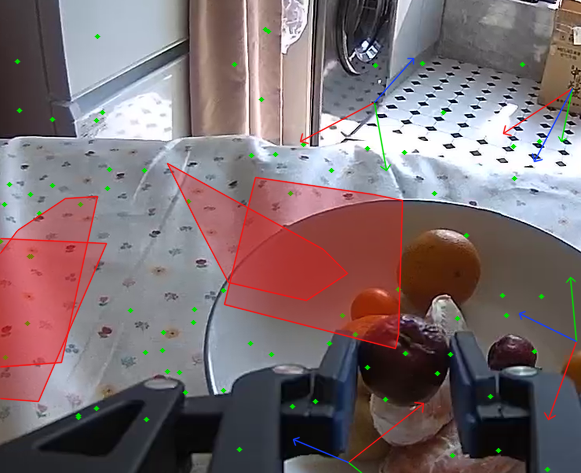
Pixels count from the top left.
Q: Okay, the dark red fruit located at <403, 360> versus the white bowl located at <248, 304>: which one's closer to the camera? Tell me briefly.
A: Should be the dark red fruit.
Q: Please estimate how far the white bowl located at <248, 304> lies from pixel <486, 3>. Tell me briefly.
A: 2640 mm or so.
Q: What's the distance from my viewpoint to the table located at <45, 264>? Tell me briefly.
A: Estimated at 342 mm.
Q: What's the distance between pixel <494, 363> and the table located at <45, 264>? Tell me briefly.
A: Straight line: 265 mm.
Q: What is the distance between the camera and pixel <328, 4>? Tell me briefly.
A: Somewhere near 1560 mm.
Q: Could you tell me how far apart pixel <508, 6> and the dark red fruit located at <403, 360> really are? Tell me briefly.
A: About 2728 mm, straight-line.
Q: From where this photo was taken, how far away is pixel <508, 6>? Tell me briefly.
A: About 2434 mm from the camera.
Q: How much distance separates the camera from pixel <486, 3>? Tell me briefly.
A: The camera is 2477 mm from pixel <486, 3>.
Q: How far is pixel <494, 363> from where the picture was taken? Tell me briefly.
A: 252 mm from the camera.
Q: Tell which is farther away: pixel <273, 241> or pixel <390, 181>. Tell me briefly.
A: Looks like pixel <390, 181>.
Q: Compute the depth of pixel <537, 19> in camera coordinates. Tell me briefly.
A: Estimated at 2384 mm.
